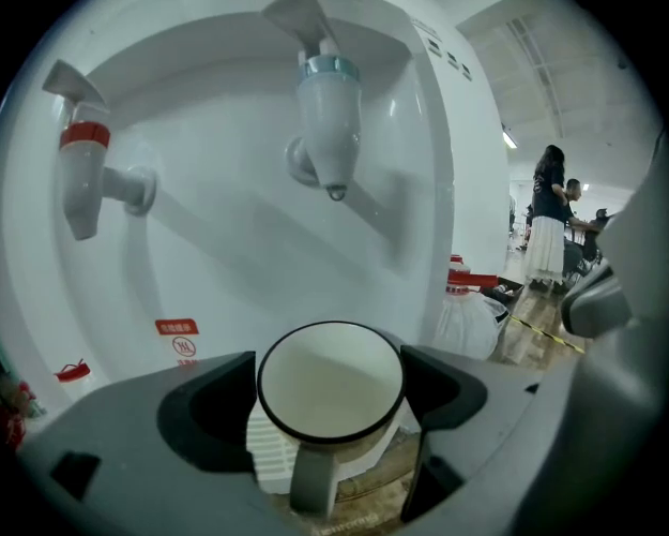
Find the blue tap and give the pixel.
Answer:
[330,119]

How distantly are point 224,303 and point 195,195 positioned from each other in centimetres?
6.5

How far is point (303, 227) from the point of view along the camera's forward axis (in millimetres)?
87

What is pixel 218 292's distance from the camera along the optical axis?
3.25 inches

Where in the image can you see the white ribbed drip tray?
(270, 451)

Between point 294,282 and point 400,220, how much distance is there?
0.076 metres

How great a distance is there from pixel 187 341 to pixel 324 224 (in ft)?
0.395

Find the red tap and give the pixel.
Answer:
(87, 179)

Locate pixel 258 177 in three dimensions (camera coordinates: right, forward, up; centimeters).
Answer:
(-4.1, 7.6, 4.9)

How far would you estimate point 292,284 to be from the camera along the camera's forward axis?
92 millimetres

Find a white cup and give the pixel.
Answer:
(330,385)

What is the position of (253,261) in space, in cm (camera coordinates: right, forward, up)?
(-4.5, 8.4, 0.4)

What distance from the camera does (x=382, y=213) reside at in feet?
0.309

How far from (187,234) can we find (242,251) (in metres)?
0.036

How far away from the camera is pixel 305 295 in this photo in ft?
0.311

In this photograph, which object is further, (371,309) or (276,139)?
(371,309)

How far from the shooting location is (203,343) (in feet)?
0.278

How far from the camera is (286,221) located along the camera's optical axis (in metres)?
0.084

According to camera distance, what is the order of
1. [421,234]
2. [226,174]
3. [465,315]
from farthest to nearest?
[465,315] → [421,234] → [226,174]

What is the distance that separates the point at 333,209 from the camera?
88 millimetres

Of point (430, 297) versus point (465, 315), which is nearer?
point (430, 297)
